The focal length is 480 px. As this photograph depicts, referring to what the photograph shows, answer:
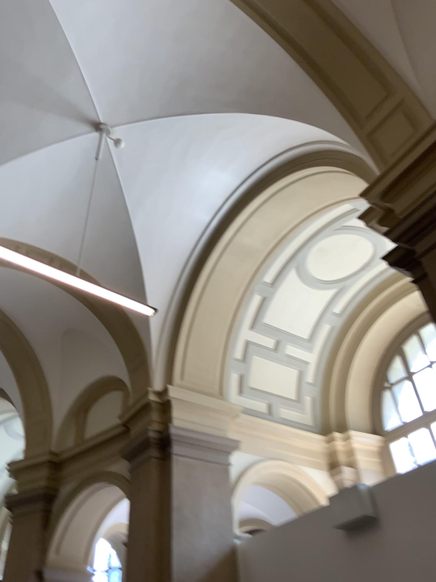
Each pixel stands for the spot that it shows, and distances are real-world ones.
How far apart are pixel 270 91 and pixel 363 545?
4.21 meters

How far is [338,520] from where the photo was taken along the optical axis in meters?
4.28

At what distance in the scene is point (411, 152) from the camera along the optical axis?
3.55 metres

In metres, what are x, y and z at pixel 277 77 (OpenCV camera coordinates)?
(0.55, -2.02, 4.59)

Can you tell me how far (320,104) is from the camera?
440 cm

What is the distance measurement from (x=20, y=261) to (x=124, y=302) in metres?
0.90

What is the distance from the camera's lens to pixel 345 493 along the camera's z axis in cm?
443

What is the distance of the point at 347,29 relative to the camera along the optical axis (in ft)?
13.4

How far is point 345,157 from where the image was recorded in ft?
14.7

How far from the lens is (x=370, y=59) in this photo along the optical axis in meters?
4.02

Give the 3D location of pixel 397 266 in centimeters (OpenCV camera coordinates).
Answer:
(137, -18, 369)

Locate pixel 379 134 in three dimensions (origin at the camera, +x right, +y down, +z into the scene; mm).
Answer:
(1323, -1281, 3977)

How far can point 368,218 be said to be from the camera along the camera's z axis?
3.86 m

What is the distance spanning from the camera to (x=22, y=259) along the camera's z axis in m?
3.79
